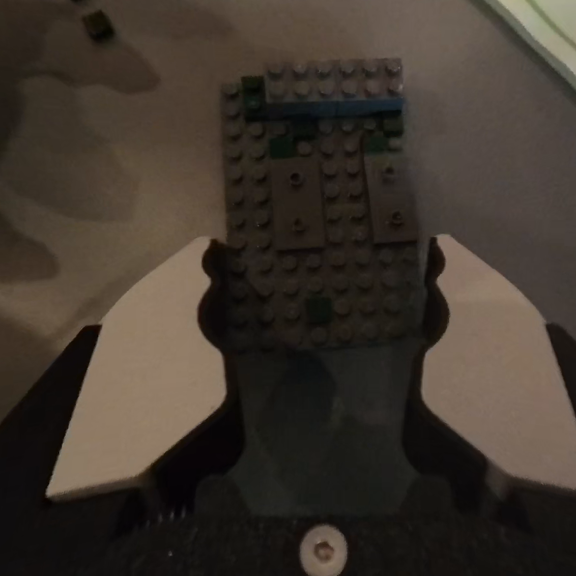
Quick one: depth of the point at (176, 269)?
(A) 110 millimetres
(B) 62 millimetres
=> A
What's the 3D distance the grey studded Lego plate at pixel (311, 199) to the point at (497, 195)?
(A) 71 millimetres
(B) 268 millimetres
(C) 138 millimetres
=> A
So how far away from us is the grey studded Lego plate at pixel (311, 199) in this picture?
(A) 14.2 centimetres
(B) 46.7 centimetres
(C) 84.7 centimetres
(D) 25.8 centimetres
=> A
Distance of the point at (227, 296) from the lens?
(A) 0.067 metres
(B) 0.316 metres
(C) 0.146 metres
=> C
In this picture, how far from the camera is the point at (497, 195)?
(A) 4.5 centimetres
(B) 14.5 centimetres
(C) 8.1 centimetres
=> B
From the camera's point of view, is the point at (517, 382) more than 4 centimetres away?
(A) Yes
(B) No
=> A
